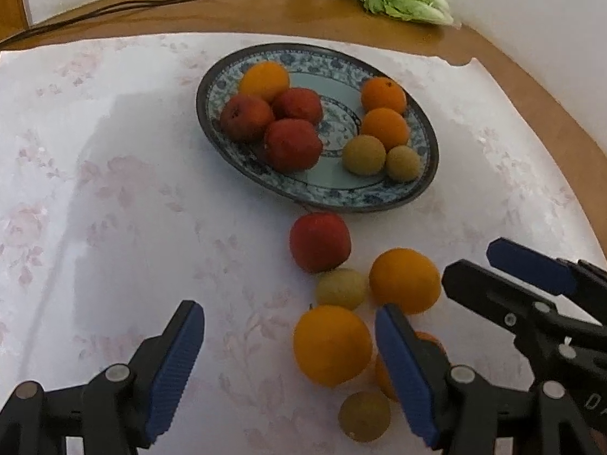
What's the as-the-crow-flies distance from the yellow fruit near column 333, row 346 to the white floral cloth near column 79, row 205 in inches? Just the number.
6
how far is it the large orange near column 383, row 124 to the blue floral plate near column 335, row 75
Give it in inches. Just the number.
3
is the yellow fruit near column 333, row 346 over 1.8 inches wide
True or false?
false
